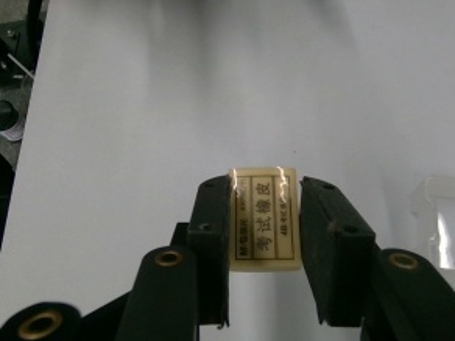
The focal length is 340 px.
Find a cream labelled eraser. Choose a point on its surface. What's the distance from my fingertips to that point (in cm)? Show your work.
Where the fingertips would meet: pixel (258, 198), depth ~ 11.2 cm
Cream labelled eraser: pixel (265, 242), depth ~ 8.5 cm
Ahead = object depth - fingertip depth = 8.5 - 11.2 = -2.7 cm
Right of the fingertips ~ 0.0 cm
Down from the fingertips ~ 0.9 cm
Total distance = sqrt(ahead**2 + right**2 + down**2) = sqrt((-2.7)**2 + 0.0**2 + 0.9**2) = 2.8 cm
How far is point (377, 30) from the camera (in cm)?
21.6
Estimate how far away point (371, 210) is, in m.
0.168
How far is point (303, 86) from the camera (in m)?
0.204
